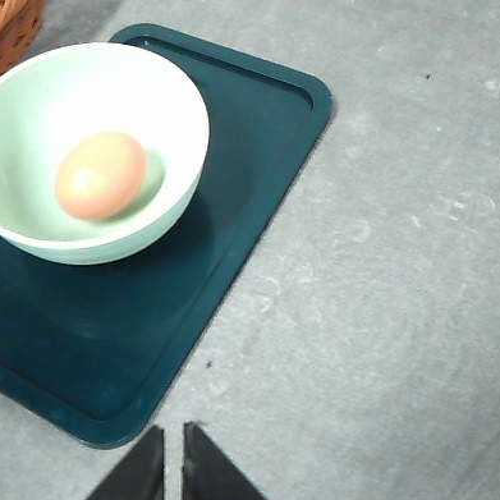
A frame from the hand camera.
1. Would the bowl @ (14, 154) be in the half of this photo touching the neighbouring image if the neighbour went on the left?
yes
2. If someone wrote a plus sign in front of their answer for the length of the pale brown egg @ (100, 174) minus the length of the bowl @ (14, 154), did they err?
yes
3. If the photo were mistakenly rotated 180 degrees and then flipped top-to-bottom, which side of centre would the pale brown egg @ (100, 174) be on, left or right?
right
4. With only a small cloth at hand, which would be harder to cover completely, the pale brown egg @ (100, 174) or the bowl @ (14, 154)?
the bowl
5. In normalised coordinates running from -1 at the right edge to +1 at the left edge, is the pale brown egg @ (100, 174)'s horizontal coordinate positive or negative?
positive
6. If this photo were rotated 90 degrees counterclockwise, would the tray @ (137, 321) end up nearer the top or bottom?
bottom
